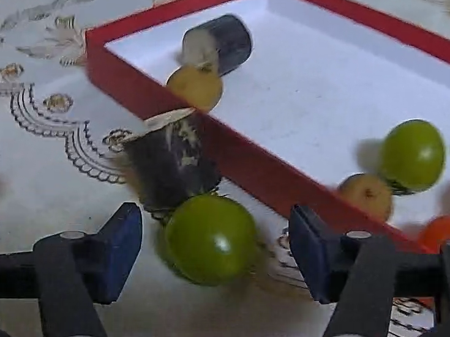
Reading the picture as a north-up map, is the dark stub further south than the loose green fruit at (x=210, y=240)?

no

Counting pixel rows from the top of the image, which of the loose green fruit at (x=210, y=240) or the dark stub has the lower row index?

the dark stub

